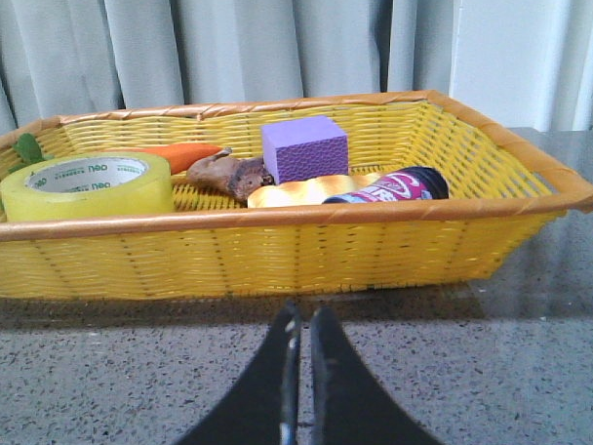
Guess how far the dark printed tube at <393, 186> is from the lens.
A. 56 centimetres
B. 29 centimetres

B

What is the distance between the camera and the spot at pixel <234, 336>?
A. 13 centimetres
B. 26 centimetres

B

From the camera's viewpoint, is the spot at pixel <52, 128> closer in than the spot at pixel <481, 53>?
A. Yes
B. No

A

